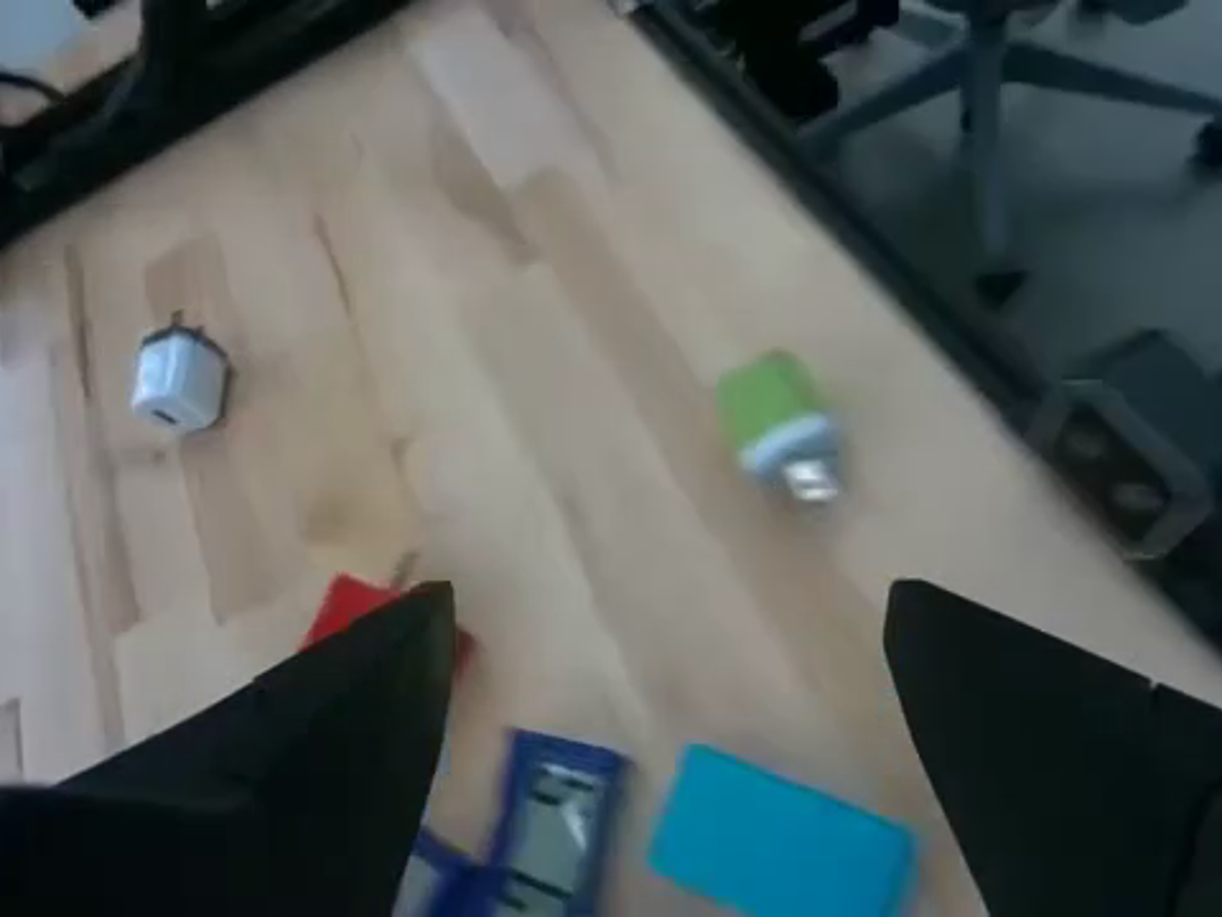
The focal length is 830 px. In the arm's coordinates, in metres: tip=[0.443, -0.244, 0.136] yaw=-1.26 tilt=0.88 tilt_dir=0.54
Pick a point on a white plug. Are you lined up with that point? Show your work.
White plug: at (176, 378)
Spot straight below the gripper: (778, 770)
Offset right in the picture ≈ -0.223 m
Offset up in the picture ≈ 0.157 m
Picture right, in the arm's axes = (cos(yaw), sin(yaw)) = (cos(-1.26), sin(-1.26)) = (0.306, -0.952)
Picture up, in the arm's axes = (-sin(yaw), cos(yaw)) = (0.952, 0.306)
Move = offset right × picture right + offset up × picture up = -0.223 × (0.306, -0.952) + 0.157 × (0.952, 0.306) = (0.081, 0.260) m
New position = tip + move = (0.443, -0.244) + (0.081, 0.260) = (0.524, 0.016) m
Length of the move = √(0.081² + 0.260²) = 0.272 m
Lined up (within 0.02 m)? 0.272 ≥ 0.02, so no
